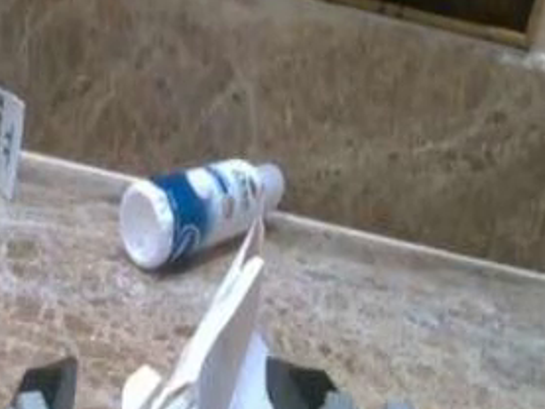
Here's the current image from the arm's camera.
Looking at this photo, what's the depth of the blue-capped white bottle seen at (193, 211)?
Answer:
approximately 37.5 cm
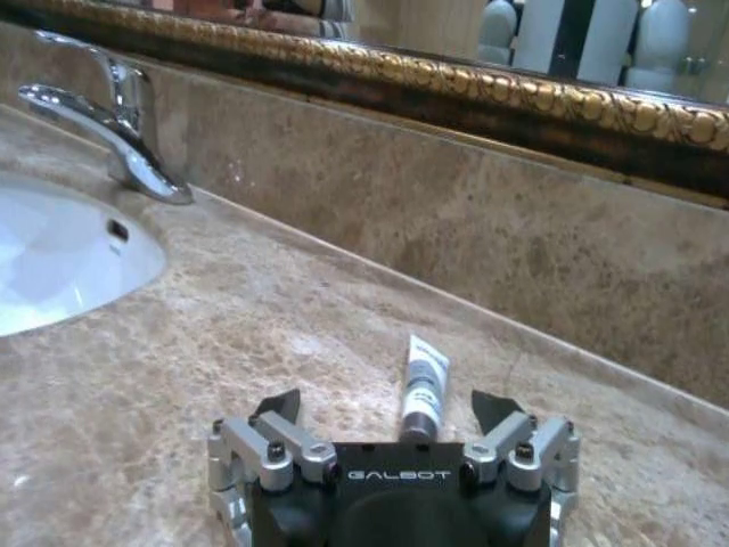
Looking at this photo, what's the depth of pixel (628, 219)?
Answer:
approximately 32.9 cm
